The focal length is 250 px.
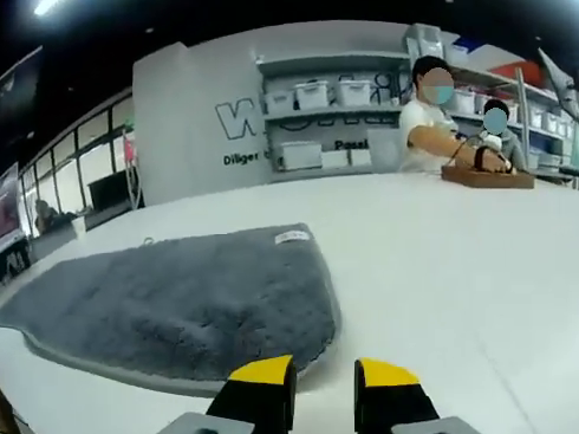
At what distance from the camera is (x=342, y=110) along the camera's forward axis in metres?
2.057

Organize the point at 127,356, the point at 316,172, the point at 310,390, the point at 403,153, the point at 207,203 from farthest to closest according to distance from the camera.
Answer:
the point at 316,172
the point at 403,153
the point at 207,203
the point at 127,356
the point at 310,390

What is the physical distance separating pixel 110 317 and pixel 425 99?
1490mm

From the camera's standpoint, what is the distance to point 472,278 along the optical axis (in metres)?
0.205

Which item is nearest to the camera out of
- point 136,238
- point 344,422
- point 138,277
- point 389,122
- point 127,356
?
point 344,422

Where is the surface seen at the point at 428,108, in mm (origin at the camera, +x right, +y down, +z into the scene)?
(720, -611, 1106)

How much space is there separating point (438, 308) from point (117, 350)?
288mm

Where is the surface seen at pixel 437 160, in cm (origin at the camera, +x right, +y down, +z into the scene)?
(75.5, -31.6, 111.3)

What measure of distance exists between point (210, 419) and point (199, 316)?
16.2 cm

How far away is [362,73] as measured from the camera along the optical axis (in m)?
2.545

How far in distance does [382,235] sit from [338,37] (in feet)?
10.034

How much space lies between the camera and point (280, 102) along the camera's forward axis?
2.260 meters

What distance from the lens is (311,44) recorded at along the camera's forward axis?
8.118 ft

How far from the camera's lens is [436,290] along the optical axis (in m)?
0.200

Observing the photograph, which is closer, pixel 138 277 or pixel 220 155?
pixel 138 277

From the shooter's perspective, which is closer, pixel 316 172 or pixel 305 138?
pixel 316 172

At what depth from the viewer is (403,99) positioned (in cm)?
256.2

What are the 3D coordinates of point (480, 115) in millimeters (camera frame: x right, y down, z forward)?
(2020, -1202, 1984)

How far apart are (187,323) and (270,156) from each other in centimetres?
273.0

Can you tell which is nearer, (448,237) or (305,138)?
(448,237)

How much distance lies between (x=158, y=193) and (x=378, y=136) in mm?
2600

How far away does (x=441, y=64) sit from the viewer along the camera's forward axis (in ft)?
3.258

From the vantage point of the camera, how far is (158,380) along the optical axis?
0.135m
